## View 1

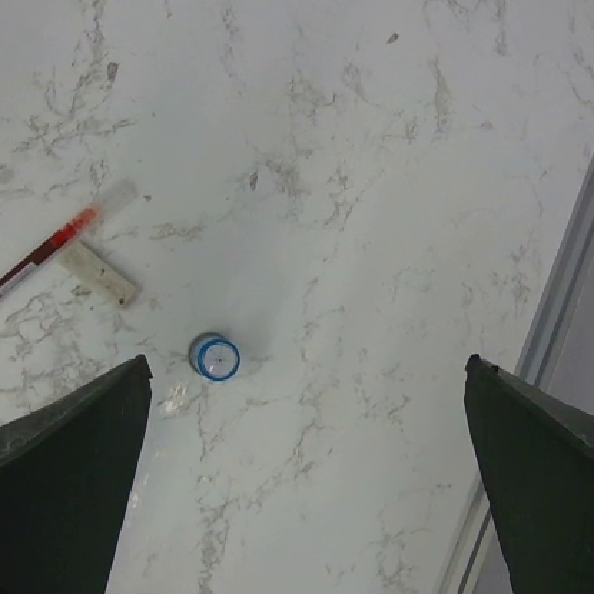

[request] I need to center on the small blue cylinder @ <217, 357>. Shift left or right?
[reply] Left
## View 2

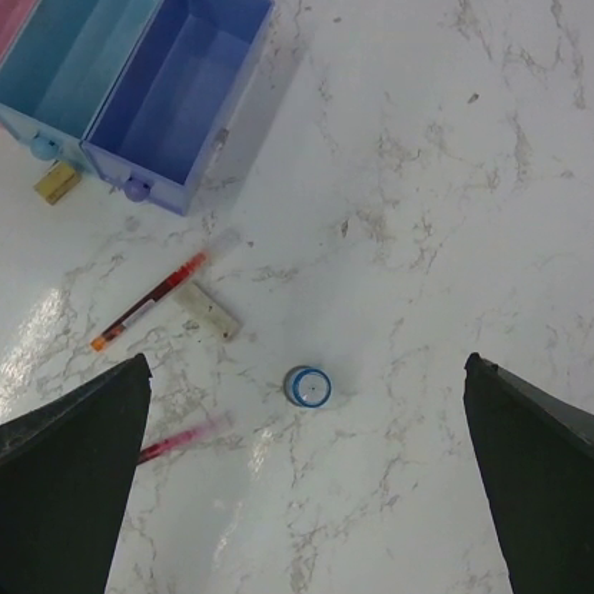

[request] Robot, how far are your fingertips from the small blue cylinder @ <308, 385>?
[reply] Around 0.249m
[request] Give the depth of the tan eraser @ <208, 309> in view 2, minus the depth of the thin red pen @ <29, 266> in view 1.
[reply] 0.062m
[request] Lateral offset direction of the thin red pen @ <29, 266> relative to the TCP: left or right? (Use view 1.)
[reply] Left
